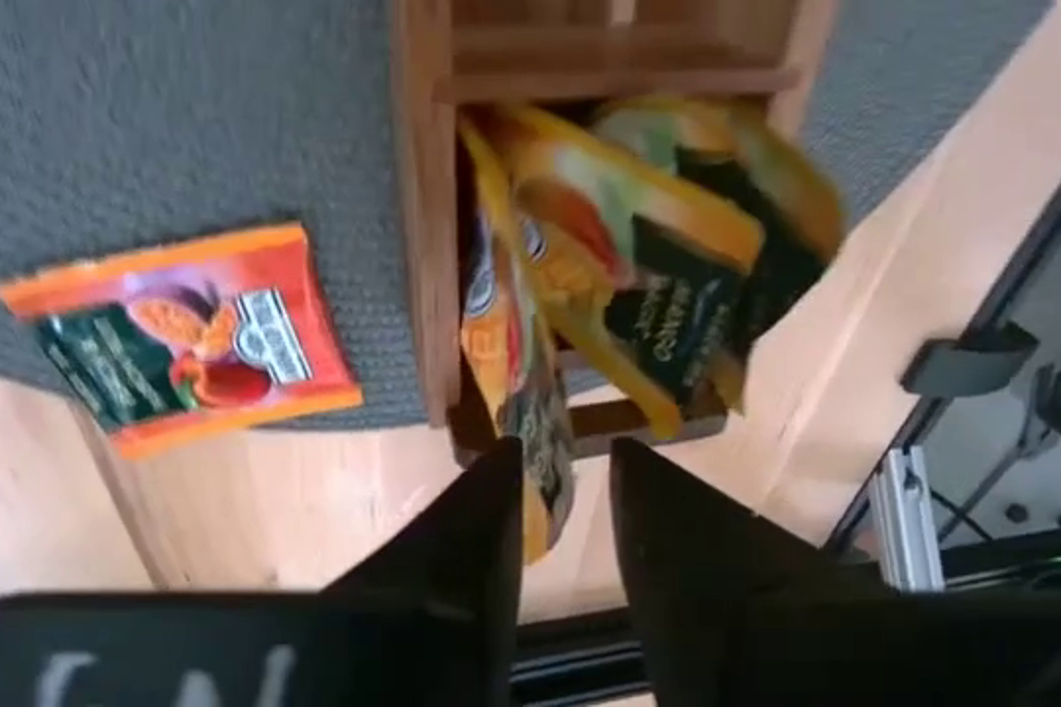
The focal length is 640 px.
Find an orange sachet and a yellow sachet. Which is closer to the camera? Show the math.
Orange sachet: pixel (183, 334), depth ≈ 17.6 cm
Yellow sachet: pixel (537, 462), depth ≈ 11.5 cm
Comparison: 11.5 < 17.6
Closer to the camera: yellow sachet
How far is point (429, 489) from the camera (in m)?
0.25
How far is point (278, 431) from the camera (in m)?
0.21
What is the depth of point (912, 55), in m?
0.18
